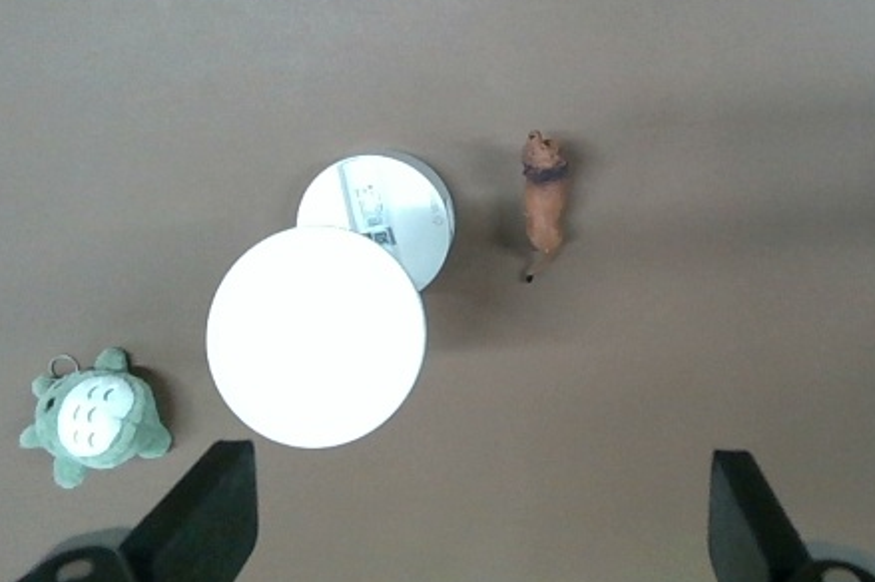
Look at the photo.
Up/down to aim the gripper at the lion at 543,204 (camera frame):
Up
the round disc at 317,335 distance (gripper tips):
0.27 m
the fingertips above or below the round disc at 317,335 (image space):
Below
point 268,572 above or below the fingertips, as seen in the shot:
Below
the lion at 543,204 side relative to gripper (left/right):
Right
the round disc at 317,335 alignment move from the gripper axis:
Left: 0.10 m / down: 0.03 m
